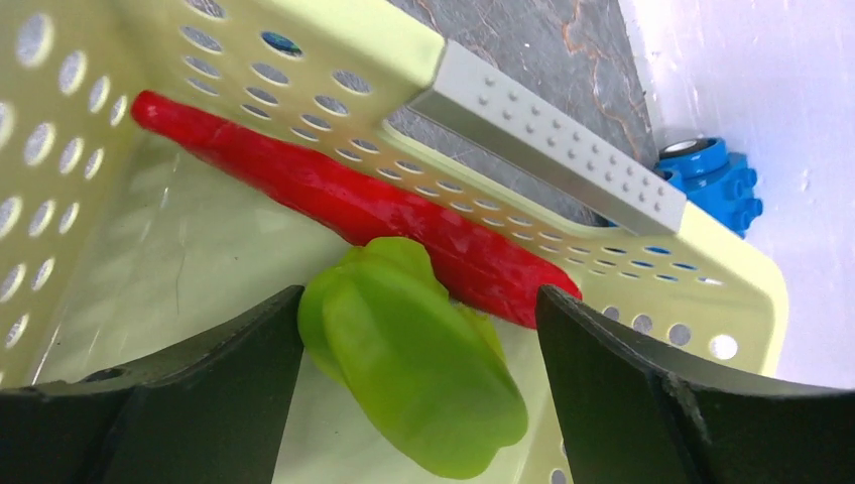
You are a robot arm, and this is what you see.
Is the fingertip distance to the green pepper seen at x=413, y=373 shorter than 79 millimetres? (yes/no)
Yes
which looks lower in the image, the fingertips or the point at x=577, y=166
The fingertips
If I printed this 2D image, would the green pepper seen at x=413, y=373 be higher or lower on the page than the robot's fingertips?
Lower
